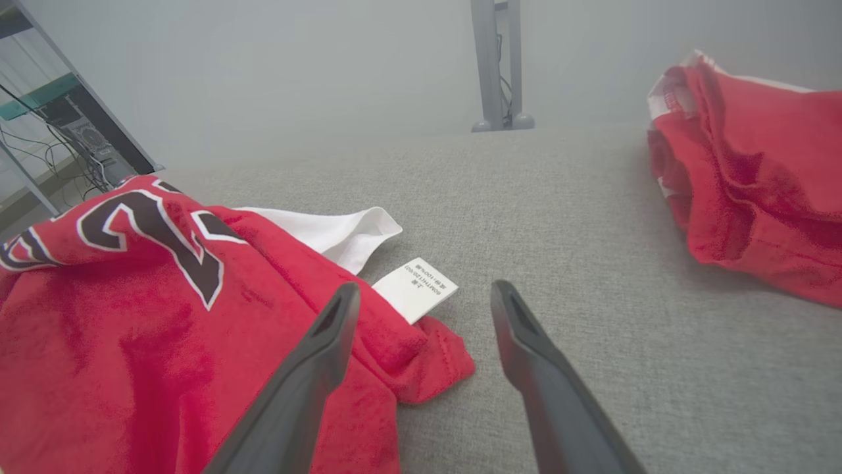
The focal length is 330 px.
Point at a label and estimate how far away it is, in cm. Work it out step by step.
Position in the image: (414, 289)
Edge pixels: (397, 268), (435, 306)
Size in pixels = √((435 - 397)² + (306 - 268)²) = 54 px
Actual size ≈ 2.5 cm
Depth = focal length × actual size / size in pixels = 330 × 2.5 / 54 = 15.3 cm
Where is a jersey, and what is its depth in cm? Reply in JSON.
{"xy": [131, 315], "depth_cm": 15.8}
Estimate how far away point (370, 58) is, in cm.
59.9
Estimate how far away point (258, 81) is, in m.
0.685
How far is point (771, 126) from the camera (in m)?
0.147
